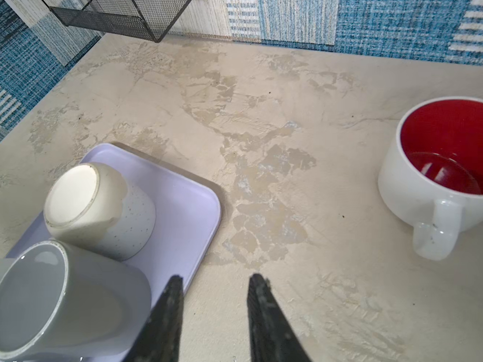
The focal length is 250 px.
Image-frame direction for moving the tray at <186, 201> into line with the gripper: left or right?
right
For a robot that picked up the tray at <186, 201>, which way would it carry it to reach the white six-sided mug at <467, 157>, left or right in the frame?
right
